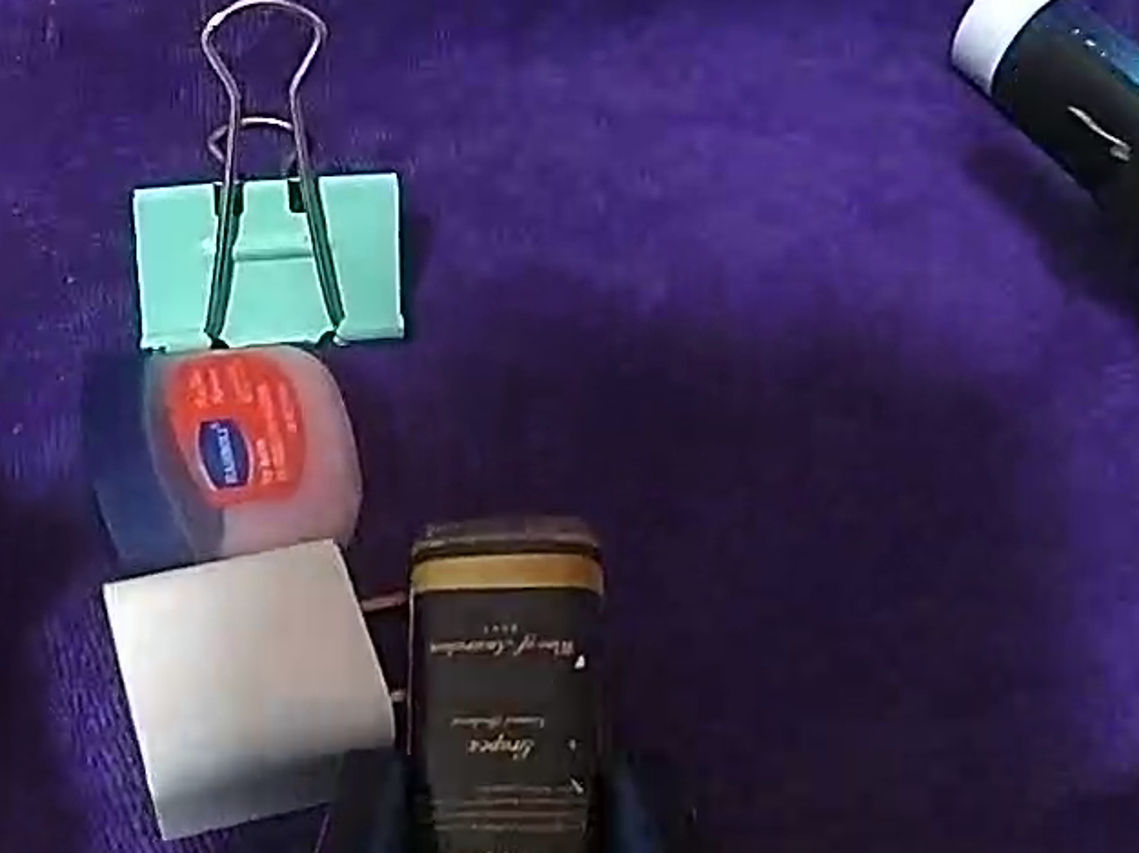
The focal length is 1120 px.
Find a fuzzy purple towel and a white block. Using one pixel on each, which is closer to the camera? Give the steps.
Fuzzy purple towel: pixel (706, 262), depth ~ 19.7 cm
White block: pixel (251, 681), depth ~ 11.8 cm
Depths: 11.8 < 19.7
Closer: white block
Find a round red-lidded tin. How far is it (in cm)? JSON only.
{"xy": [233, 453], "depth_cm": 13.9}
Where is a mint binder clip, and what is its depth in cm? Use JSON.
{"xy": [273, 262], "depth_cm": 16.5}
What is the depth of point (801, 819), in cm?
14.6
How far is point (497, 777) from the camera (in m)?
0.117
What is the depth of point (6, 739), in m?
0.123
